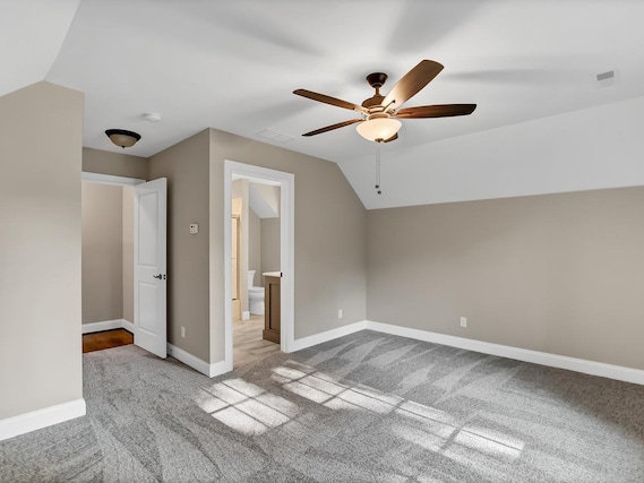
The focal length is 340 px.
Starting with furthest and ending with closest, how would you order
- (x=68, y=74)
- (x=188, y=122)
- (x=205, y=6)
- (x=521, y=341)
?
(x=521, y=341)
(x=188, y=122)
(x=68, y=74)
(x=205, y=6)

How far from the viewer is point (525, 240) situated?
160 inches

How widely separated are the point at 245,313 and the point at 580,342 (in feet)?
15.5

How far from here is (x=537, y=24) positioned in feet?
6.29

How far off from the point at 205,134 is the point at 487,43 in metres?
2.65

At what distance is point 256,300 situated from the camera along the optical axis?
6.37 metres

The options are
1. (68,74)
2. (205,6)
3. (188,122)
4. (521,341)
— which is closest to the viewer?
(205,6)

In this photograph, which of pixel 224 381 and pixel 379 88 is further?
pixel 224 381

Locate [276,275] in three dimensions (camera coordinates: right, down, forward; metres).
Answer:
(-0.65, 0.48, 4.88)

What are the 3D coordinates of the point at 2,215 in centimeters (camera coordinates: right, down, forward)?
(-223, -18, 237)

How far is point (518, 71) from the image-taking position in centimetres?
244

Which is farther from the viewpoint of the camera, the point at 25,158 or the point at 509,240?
the point at 509,240

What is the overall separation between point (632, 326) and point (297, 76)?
392 centimetres

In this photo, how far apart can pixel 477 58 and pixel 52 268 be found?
334 centimetres

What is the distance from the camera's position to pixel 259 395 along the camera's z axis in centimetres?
308

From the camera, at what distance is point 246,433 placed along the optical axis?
245cm

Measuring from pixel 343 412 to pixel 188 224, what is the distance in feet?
8.23

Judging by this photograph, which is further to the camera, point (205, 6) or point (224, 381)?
point (224, 381)

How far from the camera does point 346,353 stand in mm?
4267

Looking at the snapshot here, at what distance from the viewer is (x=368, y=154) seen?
462 cm

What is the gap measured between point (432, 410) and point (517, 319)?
194cm

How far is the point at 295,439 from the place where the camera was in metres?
2.39

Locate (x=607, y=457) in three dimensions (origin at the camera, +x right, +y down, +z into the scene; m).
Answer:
(1.81, 1.37, 2.22)
